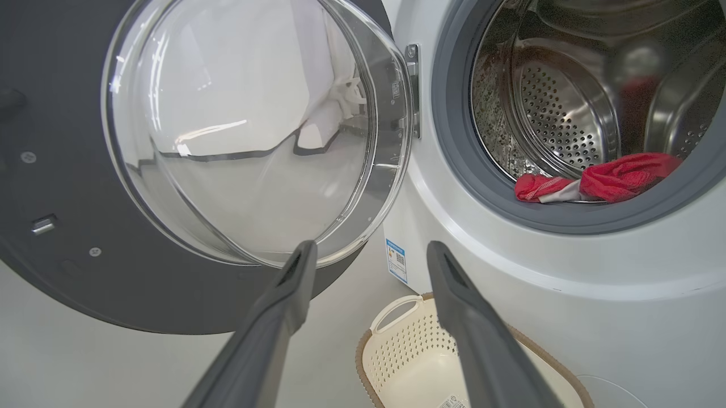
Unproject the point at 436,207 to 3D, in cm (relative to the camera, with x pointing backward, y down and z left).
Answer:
(-49.4, 0.7, -13.2)

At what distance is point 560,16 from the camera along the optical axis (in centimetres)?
50.2

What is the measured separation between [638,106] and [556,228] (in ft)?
1.144

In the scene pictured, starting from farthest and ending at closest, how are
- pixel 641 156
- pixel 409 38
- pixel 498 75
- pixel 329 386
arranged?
pixel 498 75 > pixel 329 386 > pixel 409 38 > pixel 641 156

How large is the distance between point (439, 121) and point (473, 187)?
0.379 ft

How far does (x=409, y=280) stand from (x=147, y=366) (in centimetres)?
58.4

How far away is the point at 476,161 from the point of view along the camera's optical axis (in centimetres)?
44.5

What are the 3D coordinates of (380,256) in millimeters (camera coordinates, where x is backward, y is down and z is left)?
(-796, 153, -53)

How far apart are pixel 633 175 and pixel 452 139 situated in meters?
0.224

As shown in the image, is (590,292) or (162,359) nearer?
(590,292)

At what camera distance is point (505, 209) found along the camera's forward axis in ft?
1.306

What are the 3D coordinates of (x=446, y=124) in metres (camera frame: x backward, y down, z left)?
(-0.424, -0.120, -0.129)

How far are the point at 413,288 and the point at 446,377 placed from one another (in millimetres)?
205

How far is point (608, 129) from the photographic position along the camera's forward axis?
20.77 inches

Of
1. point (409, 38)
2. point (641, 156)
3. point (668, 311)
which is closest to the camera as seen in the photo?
point (668, 311)

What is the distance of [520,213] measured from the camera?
1.257 ft

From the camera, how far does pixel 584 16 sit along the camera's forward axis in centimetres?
47.6

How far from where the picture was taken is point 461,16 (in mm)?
337

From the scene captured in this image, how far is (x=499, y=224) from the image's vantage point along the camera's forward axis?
0.416m

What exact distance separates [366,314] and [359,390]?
0.167 m

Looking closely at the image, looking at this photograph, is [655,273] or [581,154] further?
[581,154]

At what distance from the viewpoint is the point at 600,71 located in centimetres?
50.6
